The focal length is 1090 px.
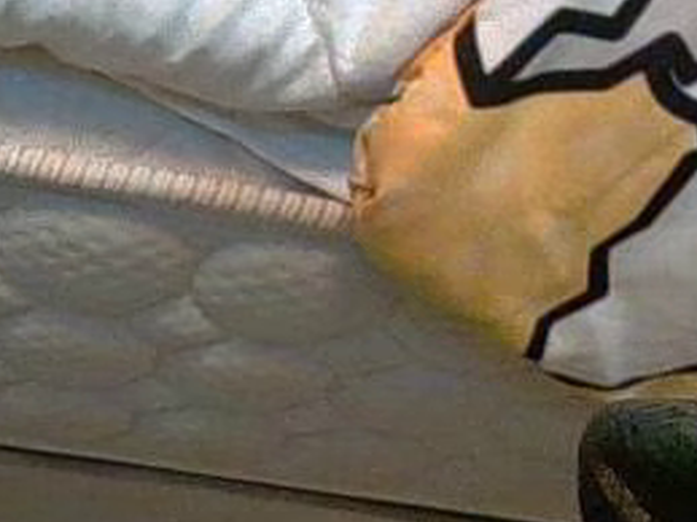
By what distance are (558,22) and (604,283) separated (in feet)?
0.265

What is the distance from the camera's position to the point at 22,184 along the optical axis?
317 millimetres

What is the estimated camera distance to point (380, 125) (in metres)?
0.294

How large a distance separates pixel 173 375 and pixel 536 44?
19.2 centimetres

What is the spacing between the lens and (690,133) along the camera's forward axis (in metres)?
0.304

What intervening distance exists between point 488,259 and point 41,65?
13.7 cm

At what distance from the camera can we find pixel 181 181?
321mm

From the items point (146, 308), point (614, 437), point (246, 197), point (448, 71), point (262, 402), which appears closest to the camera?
point (614, 437)

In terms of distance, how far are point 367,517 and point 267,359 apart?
0.556 feet

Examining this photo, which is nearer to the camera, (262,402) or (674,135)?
(674,135)

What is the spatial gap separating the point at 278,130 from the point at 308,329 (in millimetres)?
86

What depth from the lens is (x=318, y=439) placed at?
1.504 ft

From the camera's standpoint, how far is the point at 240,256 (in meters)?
0.346

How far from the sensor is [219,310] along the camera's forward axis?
1.213 feet

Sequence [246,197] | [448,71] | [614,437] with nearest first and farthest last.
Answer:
[614,437]
[448,71]
[246,197]

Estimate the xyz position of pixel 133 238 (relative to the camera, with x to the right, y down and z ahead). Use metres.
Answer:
(-0.067, -0.007, 0.337)

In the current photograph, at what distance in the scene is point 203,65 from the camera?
29.5cm

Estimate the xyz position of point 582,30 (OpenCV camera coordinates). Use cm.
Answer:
(5.7, -5.6, 28.9)

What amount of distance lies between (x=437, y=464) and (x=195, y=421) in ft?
0.353

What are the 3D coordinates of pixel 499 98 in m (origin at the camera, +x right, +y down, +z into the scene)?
(0.037, -0.040, 0.288)

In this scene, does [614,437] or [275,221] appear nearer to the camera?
[614,437]

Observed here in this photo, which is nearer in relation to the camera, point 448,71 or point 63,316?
point 448,71

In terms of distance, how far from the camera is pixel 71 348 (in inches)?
15.44
